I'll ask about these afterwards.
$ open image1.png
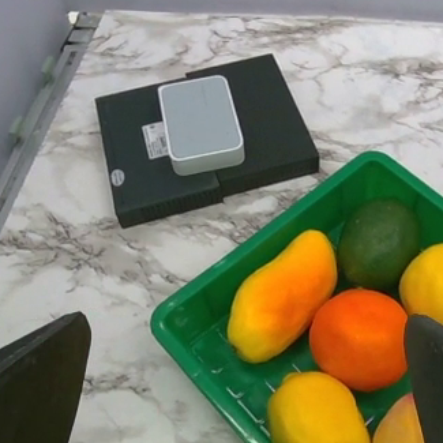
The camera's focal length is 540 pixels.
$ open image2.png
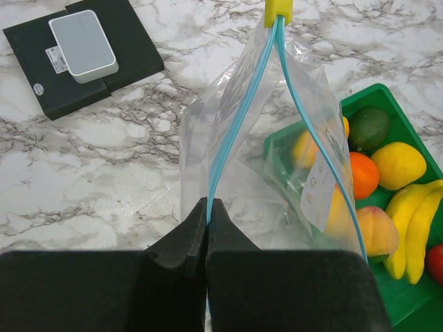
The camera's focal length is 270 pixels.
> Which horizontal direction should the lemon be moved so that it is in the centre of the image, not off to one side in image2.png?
Left
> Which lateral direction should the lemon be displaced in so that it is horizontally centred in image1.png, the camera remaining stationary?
Left
